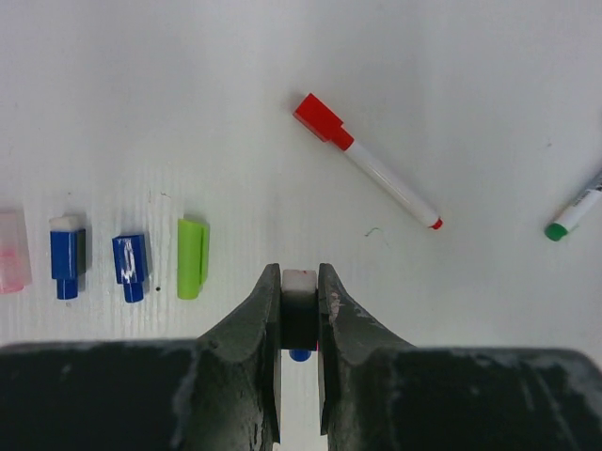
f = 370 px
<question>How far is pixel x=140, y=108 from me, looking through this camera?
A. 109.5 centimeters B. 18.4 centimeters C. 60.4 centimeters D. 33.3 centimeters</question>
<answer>B</answer>
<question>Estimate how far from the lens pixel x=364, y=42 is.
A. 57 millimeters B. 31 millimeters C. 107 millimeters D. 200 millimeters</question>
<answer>D</answer>
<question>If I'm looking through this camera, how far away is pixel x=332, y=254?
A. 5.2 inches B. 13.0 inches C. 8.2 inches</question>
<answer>C</answer>
